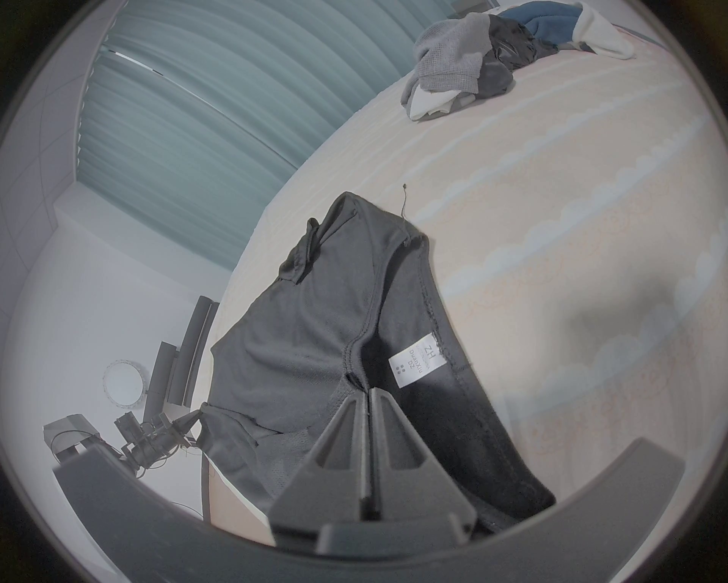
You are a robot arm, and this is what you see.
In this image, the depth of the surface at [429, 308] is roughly 11.9cm.
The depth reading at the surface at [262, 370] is 22.9cm.
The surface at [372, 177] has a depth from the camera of 26.2cm.
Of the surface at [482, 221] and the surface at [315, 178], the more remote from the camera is the surface at [315, 178].
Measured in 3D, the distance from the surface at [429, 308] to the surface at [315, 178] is 57.9cm.
